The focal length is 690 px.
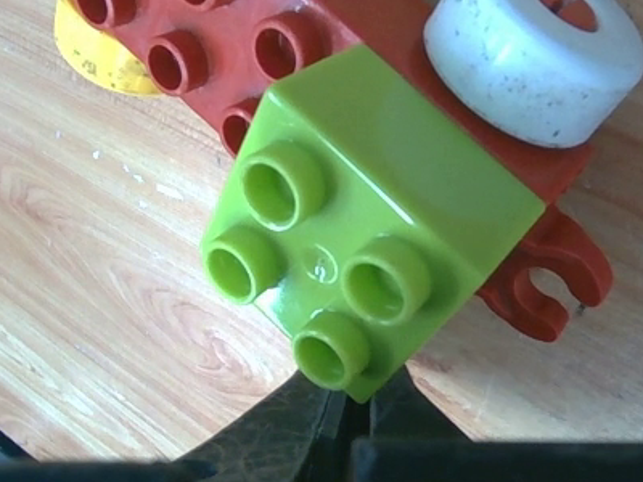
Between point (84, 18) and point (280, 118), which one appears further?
point (84, 18)

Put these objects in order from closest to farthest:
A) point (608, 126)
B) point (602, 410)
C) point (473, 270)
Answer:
point (473, 270), point (608, 126), point (602, 410)

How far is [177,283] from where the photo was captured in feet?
0.642

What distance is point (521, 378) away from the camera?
0.136 metres

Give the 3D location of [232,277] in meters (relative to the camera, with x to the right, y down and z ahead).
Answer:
(-0.011, 0.005, 0.089)

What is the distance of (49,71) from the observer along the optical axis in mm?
184

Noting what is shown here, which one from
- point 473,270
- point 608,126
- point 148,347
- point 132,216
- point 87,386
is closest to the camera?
point 473,270

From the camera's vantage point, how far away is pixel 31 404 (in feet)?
1.023

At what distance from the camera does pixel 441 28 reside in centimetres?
8.4

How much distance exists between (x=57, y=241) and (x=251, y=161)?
0.169m

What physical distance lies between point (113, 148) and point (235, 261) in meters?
0.106

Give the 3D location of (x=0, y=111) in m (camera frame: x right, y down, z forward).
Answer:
(-0.092, -0.037, 0.208)

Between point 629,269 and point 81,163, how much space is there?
0.147 metres

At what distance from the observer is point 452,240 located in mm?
72

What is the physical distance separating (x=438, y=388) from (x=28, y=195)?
5.67 inches

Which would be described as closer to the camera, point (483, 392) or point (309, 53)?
point (309, 53)

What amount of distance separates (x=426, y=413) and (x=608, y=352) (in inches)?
1.83

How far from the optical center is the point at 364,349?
84mm

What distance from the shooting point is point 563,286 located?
119 millimetres

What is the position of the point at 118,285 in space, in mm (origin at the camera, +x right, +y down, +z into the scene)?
(-61, 14, 216)

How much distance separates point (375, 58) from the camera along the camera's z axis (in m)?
0.084

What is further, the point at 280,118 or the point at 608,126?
the point at 608,126

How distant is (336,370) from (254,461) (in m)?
0.015
